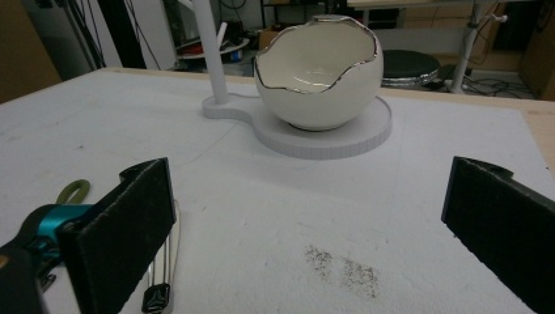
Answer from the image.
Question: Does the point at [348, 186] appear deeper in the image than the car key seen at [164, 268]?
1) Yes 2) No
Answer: 1)

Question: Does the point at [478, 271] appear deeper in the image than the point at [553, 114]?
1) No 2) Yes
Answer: 1)

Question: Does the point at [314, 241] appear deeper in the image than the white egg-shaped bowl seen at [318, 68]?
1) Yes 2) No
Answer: 2)

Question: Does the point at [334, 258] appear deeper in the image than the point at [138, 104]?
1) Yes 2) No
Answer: 2)

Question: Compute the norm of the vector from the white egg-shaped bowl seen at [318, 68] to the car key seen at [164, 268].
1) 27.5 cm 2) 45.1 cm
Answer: 1)

